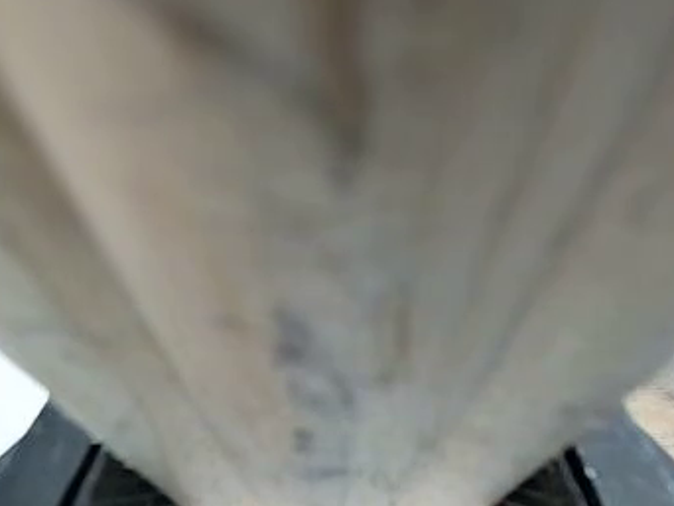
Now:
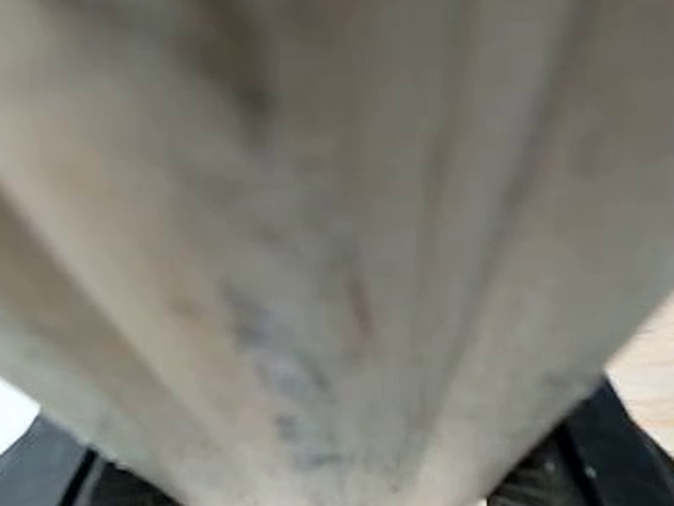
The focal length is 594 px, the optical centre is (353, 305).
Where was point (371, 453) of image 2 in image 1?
moved
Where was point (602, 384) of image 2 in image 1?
on the gripper
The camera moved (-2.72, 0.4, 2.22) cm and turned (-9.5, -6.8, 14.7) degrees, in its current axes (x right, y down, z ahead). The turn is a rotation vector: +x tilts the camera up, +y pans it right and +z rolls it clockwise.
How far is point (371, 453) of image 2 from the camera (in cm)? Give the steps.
Same point in image 1: it moved, so can't triangulate
Estimated depth ≈ 6.3 cm
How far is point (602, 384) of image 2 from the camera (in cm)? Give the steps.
Same point in image 1: it moves with the camera, so can't triangulate
Estimated depth ≈ 7.0 cm
